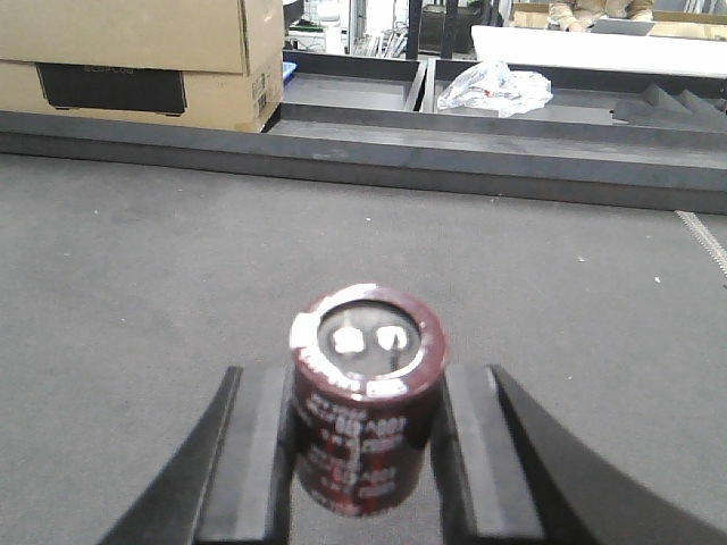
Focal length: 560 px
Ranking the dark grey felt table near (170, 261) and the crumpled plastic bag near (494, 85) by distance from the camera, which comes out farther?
the crumpled plastic bag

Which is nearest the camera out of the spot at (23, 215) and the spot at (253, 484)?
the spot at (253, 484)

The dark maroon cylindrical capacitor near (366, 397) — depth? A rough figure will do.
~10 centimetres

